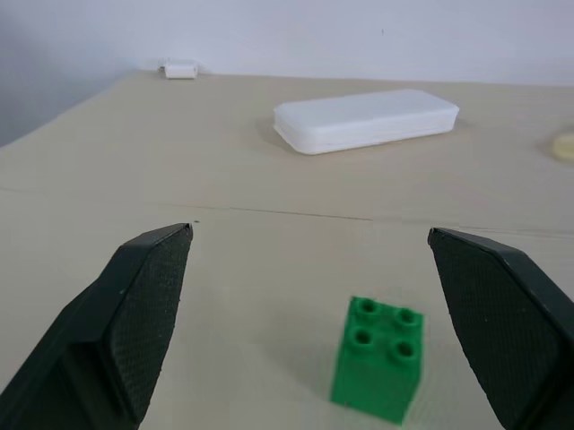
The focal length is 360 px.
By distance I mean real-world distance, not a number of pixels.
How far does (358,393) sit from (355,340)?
27 millimetres

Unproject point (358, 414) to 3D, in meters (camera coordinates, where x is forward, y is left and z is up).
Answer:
(0.157, -0.032, -0.089)

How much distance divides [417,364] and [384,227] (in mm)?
147

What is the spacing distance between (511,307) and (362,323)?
0.09 m

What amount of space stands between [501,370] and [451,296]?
0.92 inches

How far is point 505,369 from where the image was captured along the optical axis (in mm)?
68

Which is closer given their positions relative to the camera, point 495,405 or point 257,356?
point 495,405

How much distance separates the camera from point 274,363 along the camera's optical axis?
17.4 centimetres

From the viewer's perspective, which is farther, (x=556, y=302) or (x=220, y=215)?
(x=220, y=215)

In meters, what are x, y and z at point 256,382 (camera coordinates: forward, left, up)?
(0.165, 0.014, -0.078)

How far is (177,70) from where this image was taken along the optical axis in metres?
0.64

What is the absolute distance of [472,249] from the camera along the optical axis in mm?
81

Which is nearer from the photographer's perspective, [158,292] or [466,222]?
[158,292]

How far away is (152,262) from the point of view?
0.07 meters

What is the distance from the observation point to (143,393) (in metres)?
0.07

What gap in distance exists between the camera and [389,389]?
14.2cm

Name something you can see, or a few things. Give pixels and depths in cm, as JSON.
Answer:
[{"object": "green cube", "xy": [377, 373], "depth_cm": 13.9}]

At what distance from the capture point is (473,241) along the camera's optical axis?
8.3 cm
